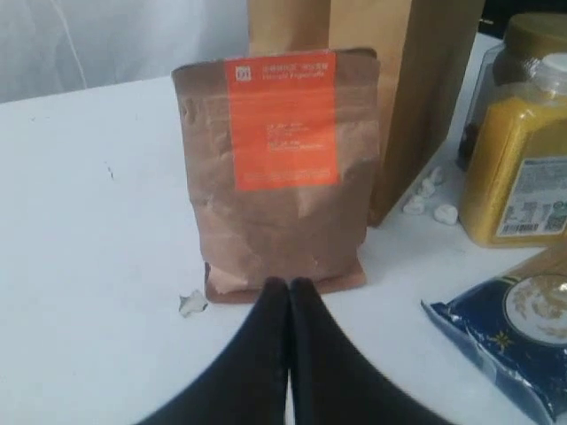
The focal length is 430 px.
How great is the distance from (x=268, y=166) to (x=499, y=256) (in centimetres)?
22.3

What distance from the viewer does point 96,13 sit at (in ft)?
2.299

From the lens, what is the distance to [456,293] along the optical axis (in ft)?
1.101

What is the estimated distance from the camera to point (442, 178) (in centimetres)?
45.5

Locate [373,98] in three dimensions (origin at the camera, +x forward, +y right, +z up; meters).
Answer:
(0.279, 0.058, 0.060)

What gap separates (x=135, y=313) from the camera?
12.60 inches

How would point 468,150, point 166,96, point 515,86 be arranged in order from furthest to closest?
point 166,96 > point 468,150 > point 515,86

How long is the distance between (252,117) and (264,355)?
208mm

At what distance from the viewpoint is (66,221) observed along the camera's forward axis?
407 mm

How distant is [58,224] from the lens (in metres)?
0.404

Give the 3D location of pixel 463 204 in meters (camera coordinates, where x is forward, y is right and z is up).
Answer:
(0.394, 0.163, -0.011)

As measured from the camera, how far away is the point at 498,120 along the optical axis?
1.093 feet

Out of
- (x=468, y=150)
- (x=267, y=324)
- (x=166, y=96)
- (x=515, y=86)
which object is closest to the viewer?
(x=267, y=324)

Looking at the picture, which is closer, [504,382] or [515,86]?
[504,382]

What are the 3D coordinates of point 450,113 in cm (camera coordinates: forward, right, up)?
(51.0, 19.6, 9.2)

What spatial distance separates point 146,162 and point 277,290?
0.419m

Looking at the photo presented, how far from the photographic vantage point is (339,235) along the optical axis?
31.0 cm

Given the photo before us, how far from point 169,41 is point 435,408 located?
2.303ft

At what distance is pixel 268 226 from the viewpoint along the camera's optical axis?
290 mm

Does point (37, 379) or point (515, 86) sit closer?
point (37, 379)

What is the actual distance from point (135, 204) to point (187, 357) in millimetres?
186

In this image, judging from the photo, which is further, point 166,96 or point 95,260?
point 166,96

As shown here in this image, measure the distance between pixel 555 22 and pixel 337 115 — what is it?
0.248m
